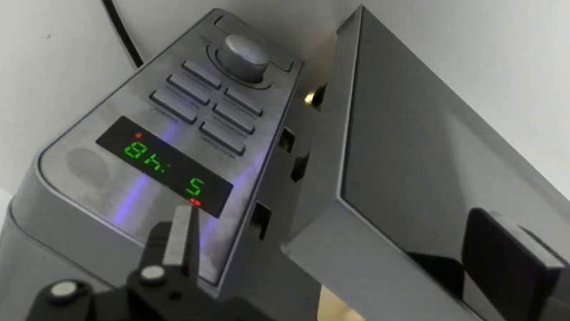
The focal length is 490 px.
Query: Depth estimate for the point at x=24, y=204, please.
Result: 15.8 centimetres
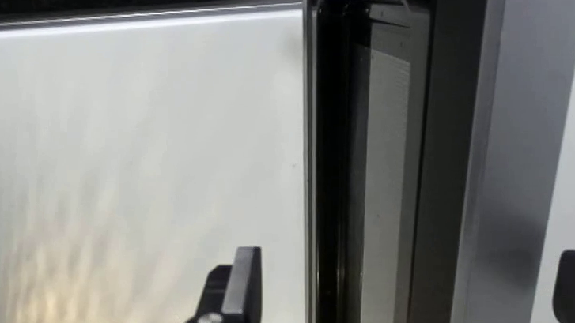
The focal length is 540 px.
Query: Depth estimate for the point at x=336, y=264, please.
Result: 38.4 centimetres
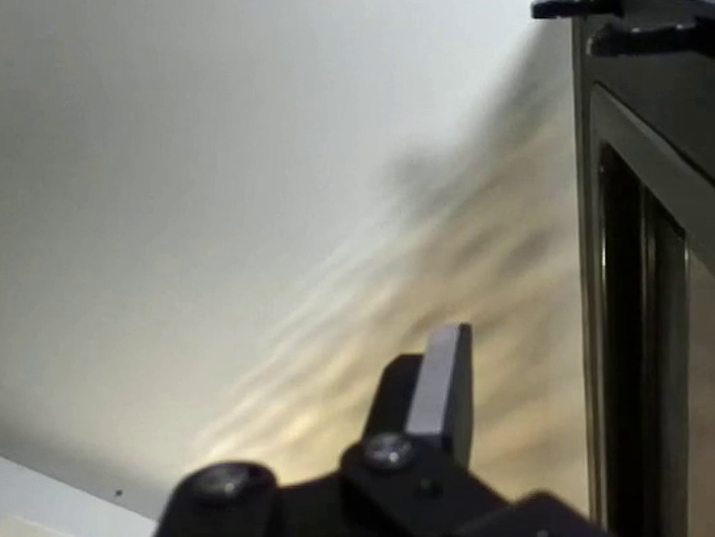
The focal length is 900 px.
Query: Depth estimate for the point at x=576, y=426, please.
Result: 40.6 centimetres
